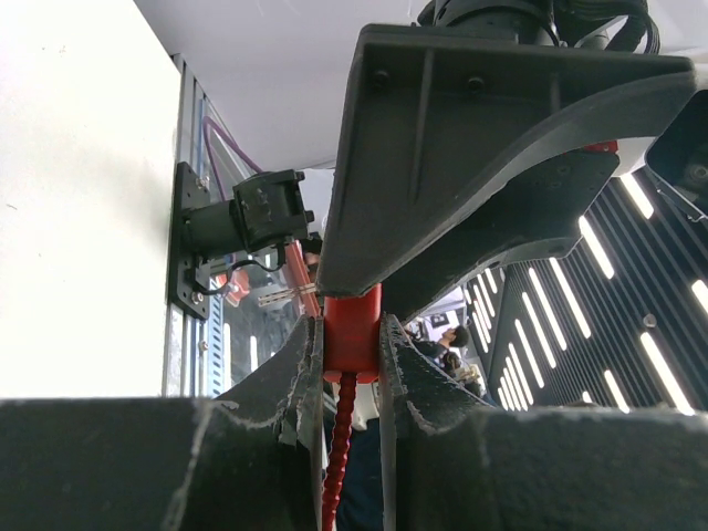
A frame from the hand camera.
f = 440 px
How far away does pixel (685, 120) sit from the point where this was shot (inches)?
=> 6.5 inches
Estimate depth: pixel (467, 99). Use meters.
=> 0.140 meters
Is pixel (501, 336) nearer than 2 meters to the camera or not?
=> no
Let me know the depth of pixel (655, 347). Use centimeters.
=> 268.9 centimeters
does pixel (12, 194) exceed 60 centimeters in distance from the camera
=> no
